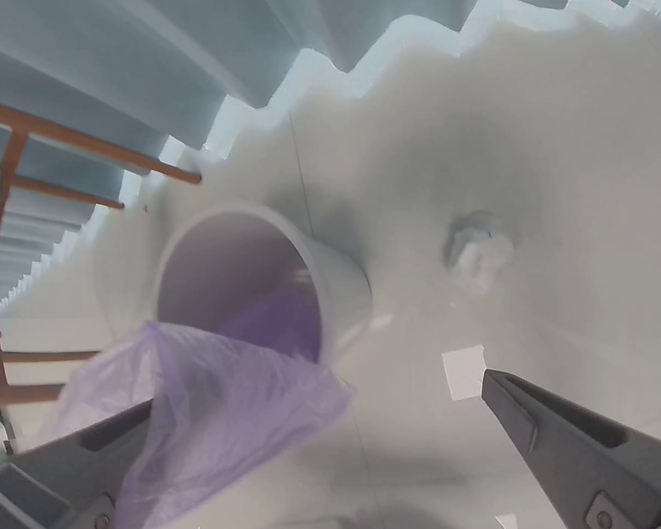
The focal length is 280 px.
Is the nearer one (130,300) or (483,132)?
(483,132)

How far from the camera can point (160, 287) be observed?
1.020 feet

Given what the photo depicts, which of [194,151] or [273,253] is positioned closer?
[273,253]

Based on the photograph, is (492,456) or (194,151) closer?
(492,456)

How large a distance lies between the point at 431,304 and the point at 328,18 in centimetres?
45.1

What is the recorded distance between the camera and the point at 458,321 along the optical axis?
399 mm

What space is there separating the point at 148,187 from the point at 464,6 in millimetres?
824

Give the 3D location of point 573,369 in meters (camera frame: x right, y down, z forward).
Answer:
(0.356, 0.163, 0.325)

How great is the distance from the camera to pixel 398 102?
17.51 inches

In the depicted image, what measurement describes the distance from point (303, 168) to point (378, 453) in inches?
20.47

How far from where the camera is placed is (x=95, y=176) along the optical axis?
2.031 ft

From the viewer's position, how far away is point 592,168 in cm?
31.9

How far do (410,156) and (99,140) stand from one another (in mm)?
529

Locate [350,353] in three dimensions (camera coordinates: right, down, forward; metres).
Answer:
(0.031, 0.148, 0.466)

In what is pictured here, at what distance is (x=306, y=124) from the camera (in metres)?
0.511

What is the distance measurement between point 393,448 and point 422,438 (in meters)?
0.052

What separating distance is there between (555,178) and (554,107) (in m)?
0.127

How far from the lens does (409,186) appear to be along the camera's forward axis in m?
0.435

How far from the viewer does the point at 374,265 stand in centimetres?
45.3

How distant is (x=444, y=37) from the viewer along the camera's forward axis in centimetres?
41.1

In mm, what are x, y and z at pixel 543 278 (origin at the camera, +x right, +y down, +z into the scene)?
(310, 25, 352)
